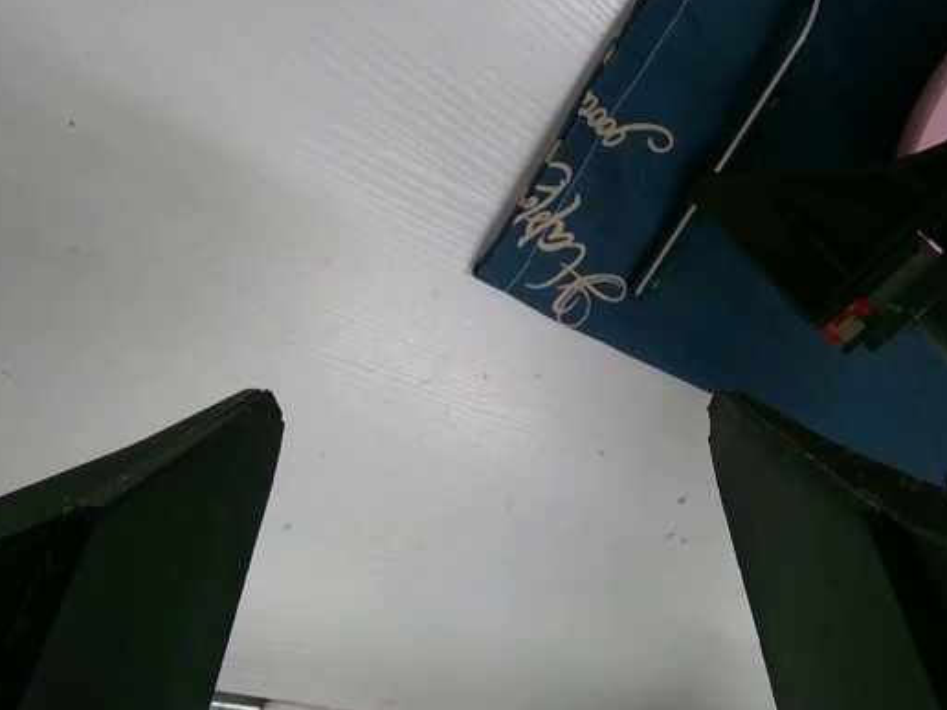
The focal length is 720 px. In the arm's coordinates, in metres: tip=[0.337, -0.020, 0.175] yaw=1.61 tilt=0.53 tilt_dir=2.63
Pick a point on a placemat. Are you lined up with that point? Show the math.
Placemat: pixel (738, 39)
Going straight down, the gripper lands at: (388, 200)
Error right in the image: about 0.148 m
Error up in the image: about 0.057 m
Image right, in the arm's axes = (cos(yaw), sin(yaw)) = (cos(1.61), sin(1.61)) = (-0.039, 0.999)
Image up, in the arm's axes = (-sin(yaw), cos(yaw)) = (-0.999, -0.039)
Move = error right * image right + error up * image up = 0.148 * (-0.039, 0.999) + 0.057 * (-0.999, -0.039) = (-0.063, 0.146) m
Goal = tip + move = (0.337, -0.020) + (-0.063, 0.146) = (0.274, 0.126) m
Distance to move = sqrt((-0.063)^2 + 0.146^2) = 0.159 m
Lined up (within 0.02 m)? 0.159 >= 0.02, so no
